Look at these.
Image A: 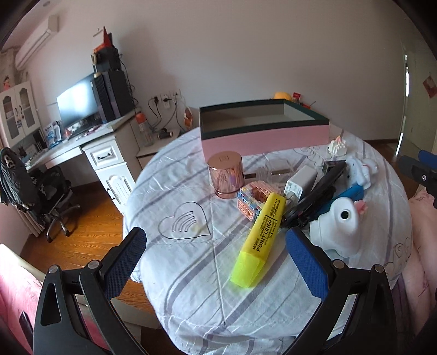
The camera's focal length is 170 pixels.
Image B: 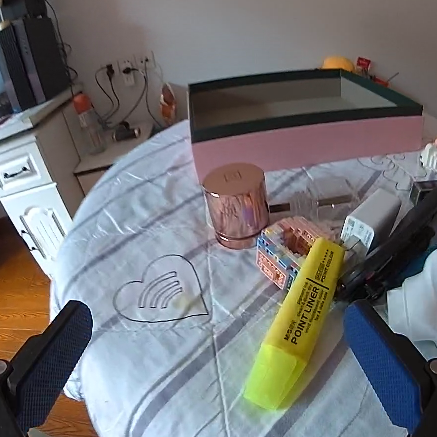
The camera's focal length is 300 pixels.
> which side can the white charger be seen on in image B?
right
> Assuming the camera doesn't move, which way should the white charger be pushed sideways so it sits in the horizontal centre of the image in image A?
left
